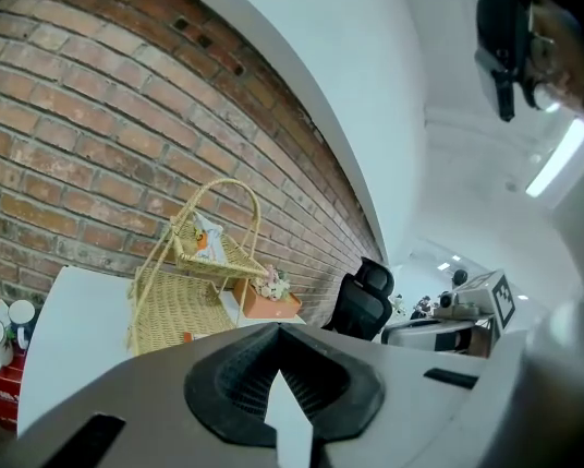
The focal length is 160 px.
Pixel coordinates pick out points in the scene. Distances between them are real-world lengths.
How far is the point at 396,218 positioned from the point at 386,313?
1060 millimetres

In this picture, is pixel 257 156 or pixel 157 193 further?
pixel 257 156

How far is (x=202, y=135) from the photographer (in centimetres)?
33.4

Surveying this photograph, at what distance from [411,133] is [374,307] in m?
1.304

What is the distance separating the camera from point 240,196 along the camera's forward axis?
1.551 feet

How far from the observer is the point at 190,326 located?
285mm

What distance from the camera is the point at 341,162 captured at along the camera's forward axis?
67.6 centimetres

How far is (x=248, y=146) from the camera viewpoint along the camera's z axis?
433 mm

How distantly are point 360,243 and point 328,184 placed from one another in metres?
0.847

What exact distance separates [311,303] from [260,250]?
2.543 feet

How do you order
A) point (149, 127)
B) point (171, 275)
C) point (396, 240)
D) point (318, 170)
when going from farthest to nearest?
point (396, 240) → point (318, 170) → point (171, 275) → point (149, 127)

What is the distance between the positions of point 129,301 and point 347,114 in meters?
0.794

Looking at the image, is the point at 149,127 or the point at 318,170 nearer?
the point at 149,127

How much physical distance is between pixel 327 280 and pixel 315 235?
526mm

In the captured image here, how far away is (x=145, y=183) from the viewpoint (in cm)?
28.0

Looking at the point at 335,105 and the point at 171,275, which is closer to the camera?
the point at 171,275

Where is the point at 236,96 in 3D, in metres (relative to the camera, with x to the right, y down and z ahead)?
(-0.135, -0.366, 0.349)

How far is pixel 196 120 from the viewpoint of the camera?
0.310 m

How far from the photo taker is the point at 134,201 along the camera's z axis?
27.4cm

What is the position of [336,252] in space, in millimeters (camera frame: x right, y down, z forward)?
(305, 126, 1116)

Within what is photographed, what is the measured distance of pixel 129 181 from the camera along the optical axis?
25.2 cm

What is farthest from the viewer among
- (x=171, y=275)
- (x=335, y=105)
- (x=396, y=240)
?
(x=396, y=240)

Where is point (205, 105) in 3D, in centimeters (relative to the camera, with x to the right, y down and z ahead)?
(-19.9, -31.5, 30.8)
